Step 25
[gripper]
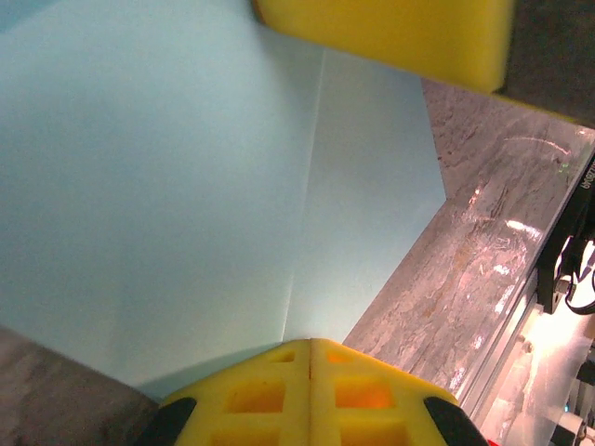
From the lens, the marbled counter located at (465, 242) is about 5.9 inches away.
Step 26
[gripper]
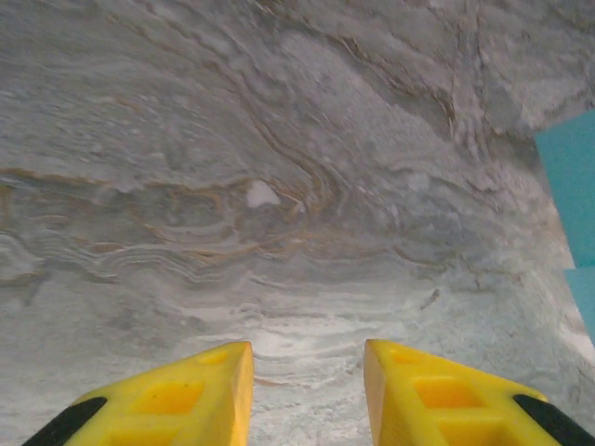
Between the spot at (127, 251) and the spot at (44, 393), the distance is 3.0 inches.
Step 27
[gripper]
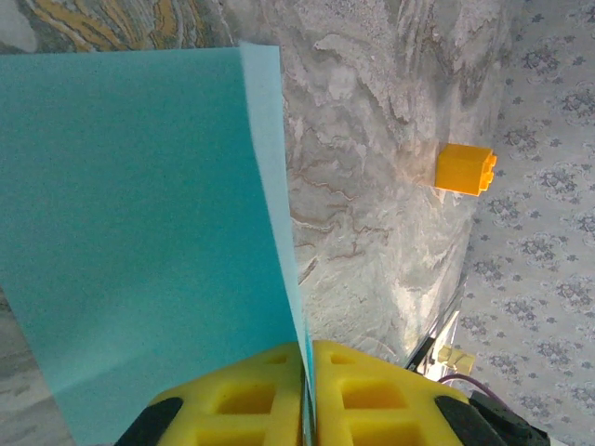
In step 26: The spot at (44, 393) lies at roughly 6.6 inches from the camera.
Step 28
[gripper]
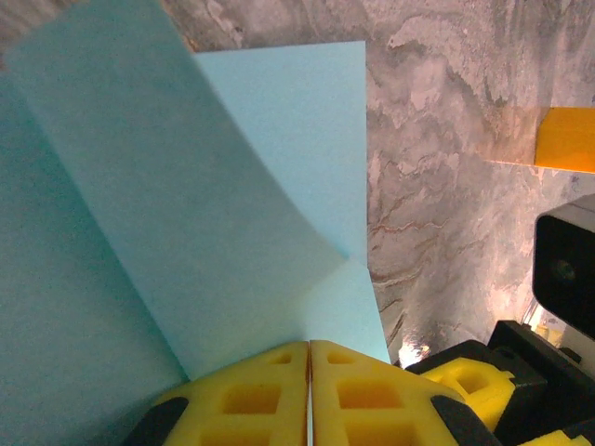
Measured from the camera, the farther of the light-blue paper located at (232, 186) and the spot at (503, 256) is the spot at (503, 256).
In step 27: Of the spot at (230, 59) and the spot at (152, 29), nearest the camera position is the spot at (152, 29).
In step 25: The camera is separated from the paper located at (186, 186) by 2.4 inches.
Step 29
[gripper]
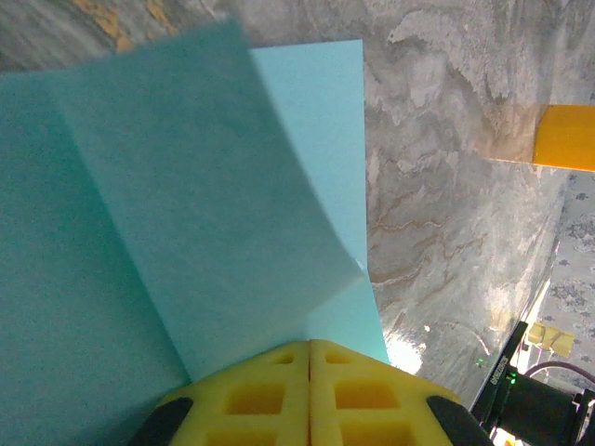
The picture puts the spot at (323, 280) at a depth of 3.8 inches.
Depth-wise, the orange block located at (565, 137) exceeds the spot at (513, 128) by 1.5 inches.
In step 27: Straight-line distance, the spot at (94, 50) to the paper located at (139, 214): 1.6 inches.
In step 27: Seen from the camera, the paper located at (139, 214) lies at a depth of 3.8 inches.
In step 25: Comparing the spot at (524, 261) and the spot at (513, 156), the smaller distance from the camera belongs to the spot at (513, 156).
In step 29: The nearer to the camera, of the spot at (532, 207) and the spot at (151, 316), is the spot at (151, 316).
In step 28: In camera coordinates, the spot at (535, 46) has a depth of 7.8 inches.
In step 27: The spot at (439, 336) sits 21.8 inches from the camera.
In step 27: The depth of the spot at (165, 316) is 4.4 inches.
